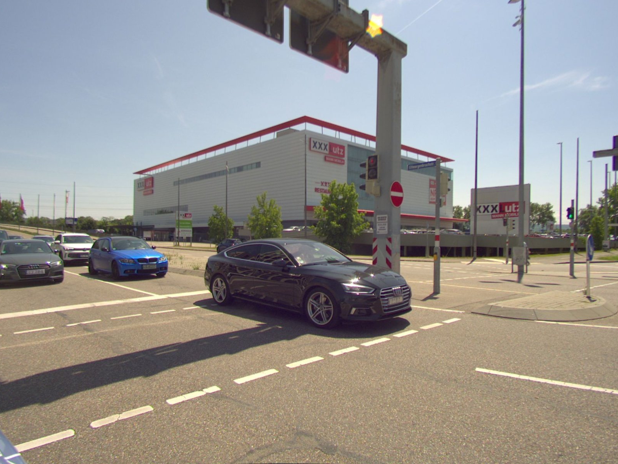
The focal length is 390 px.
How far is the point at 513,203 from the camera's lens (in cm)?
3440

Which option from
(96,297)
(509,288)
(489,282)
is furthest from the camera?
(489,282)

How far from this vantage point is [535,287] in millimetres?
12911

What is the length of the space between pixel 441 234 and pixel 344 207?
3109 cm

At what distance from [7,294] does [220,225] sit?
168 ft

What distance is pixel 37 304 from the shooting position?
26.9ft

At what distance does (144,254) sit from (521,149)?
18.6 metres

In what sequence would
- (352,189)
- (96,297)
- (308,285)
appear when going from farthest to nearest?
(352,189)
(96,297)
(308,285)

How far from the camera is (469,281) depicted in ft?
47.1

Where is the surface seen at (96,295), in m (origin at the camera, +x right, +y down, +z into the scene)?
(-5.30, 1.55, 9.34)

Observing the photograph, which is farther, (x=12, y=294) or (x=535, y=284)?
(x=535, y=284)

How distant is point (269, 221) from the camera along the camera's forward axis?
1940 inches

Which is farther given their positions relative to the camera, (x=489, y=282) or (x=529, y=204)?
(x=529, y=204)

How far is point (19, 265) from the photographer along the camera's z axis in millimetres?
11226

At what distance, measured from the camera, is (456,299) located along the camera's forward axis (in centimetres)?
928

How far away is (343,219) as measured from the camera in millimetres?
39764

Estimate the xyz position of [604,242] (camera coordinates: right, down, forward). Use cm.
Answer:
(3328, 110, 4560)

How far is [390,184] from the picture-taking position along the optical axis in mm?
8566

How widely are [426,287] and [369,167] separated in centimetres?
468

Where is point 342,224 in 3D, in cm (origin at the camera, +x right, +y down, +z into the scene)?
(342, -76, 4093)

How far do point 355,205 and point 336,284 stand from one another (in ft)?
113

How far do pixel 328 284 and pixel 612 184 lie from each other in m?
72.0

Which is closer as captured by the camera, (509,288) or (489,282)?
(509,288)
